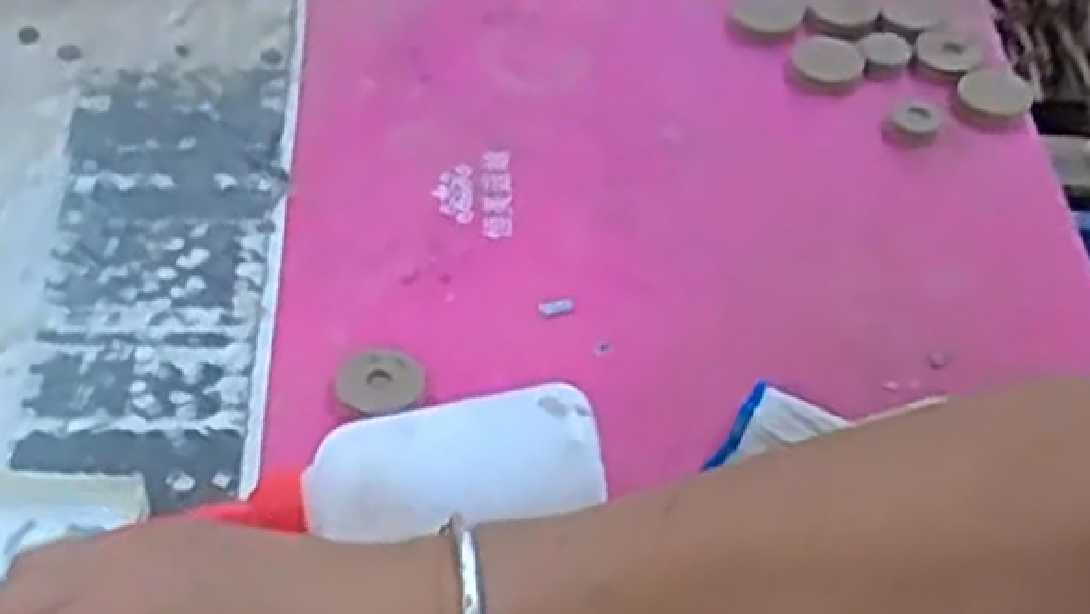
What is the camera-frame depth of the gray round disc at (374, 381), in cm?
53.8
